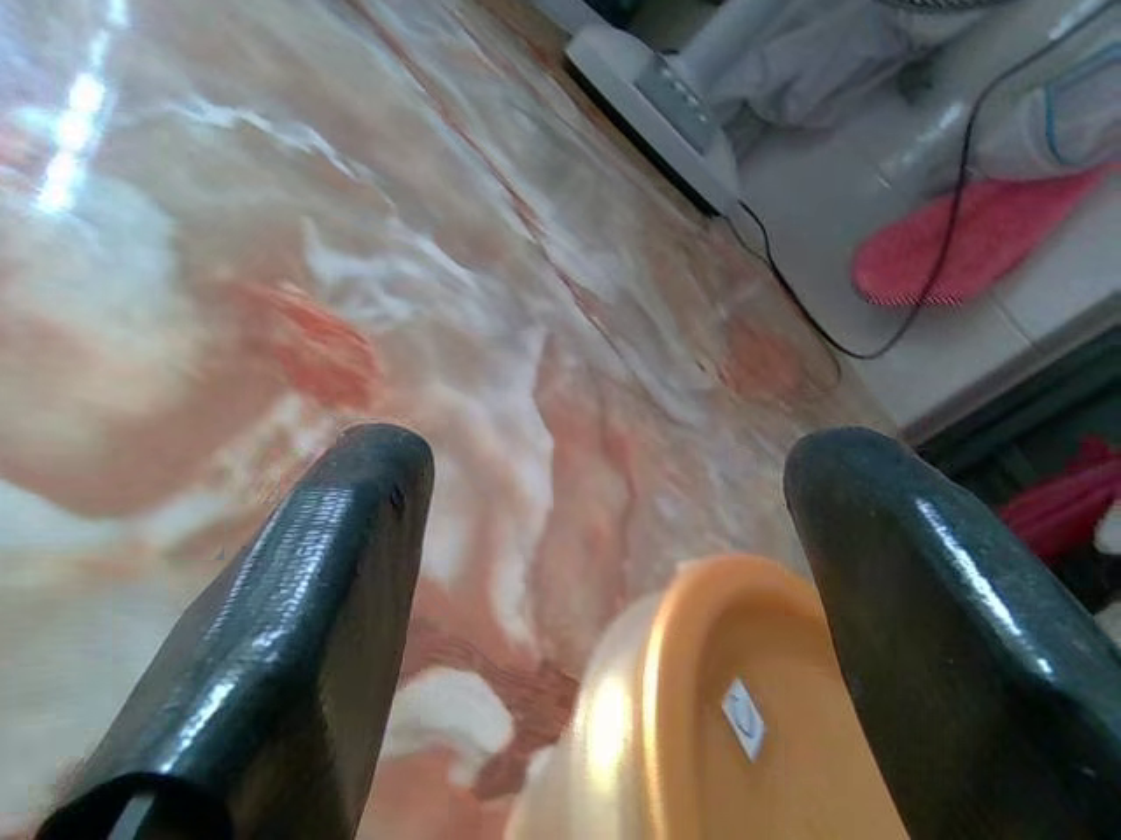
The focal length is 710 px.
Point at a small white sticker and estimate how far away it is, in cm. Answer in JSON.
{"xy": [745, 714], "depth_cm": 12.7}
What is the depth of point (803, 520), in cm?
9.8
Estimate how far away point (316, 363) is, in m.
0.181
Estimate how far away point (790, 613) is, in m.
0.140
